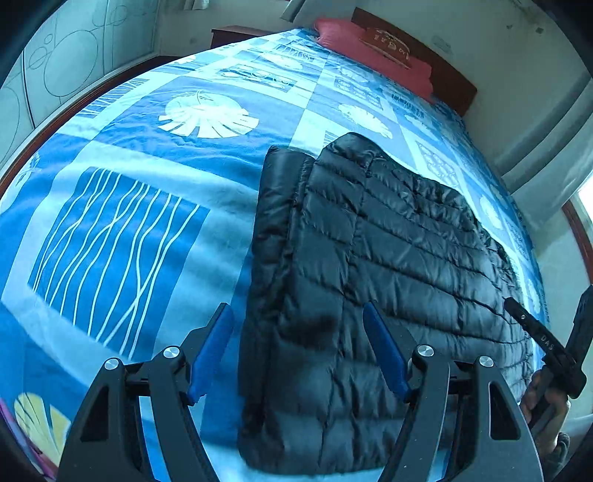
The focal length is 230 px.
Do you think the blue patterned bedspread near (129,222) or the surface at (357,89) is closer to the camera? the blue patterned bedspread near (129,222)
Tell me the distance between the blue patterned bedspread near (129,222) and the black quilted puffer jacket near (370,259). 201 mm
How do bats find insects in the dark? Many bats use echolocation, making calls and listening for the echoes.
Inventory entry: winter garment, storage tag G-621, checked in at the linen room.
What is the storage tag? G-621
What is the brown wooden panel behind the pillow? The bed's headboard.
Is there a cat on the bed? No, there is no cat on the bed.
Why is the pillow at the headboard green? The pillow by the headboard is actually red, not green.
